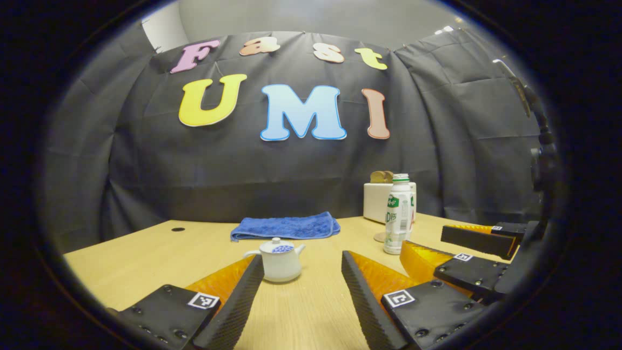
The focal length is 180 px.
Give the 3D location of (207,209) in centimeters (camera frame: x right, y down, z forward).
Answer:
(-48.2, 18.1, 68.9)

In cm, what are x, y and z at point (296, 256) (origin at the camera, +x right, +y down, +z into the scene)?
(-2.5, 18.0, 30.0)

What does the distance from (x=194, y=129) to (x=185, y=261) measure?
0.69 metres

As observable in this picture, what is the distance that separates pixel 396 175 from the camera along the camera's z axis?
1.179 feet

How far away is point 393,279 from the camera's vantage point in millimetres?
78

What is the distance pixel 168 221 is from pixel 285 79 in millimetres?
1072

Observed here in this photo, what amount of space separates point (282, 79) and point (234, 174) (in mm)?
625

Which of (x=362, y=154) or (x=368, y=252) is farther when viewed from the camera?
(x=362, y=154)

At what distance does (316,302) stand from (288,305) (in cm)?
4.6

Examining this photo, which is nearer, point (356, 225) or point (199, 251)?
point (199, 251)

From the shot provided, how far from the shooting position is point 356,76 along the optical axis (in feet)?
2.94

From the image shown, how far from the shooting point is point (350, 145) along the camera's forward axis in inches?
32.13

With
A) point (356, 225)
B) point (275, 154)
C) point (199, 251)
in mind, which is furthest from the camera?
point (275, 154)

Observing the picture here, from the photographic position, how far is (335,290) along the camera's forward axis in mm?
241

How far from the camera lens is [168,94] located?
2.114ft

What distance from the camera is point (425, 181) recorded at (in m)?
0.84

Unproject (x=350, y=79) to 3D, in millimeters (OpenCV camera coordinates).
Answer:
(249, -655, 881)

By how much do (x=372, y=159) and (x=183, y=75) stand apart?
127.4 cm

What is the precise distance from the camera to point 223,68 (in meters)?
0.75

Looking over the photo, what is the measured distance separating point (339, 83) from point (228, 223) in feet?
3.37

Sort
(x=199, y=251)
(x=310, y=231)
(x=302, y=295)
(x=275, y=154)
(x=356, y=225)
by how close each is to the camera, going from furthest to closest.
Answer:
1. (x=275, y=154)
2. (x=356, y=225)
3. (x=310, y=231)
4. (x=199, y=251)
5. (x=302, y=295)

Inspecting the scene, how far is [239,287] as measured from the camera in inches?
2.93

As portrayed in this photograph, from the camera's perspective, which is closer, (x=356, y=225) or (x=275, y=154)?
(x=356, y=225)
